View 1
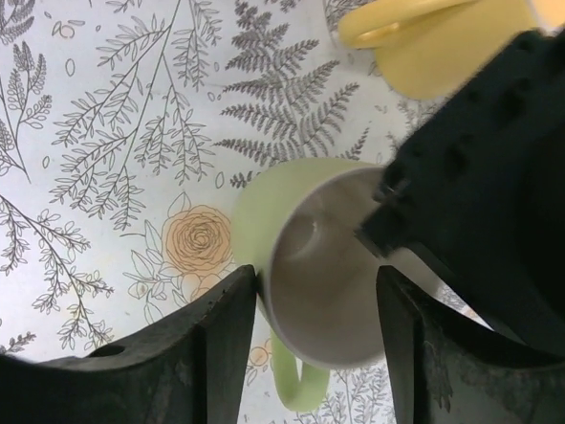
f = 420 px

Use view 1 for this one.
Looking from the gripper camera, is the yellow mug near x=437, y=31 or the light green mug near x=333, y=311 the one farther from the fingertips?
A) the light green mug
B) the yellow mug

B

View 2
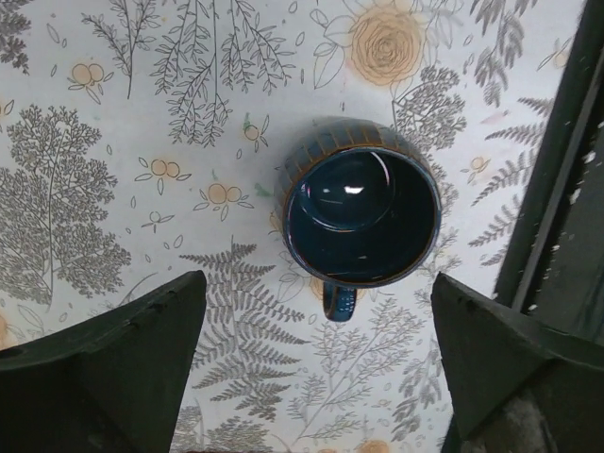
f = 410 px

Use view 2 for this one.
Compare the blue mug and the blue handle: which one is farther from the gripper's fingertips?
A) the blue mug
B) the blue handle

A

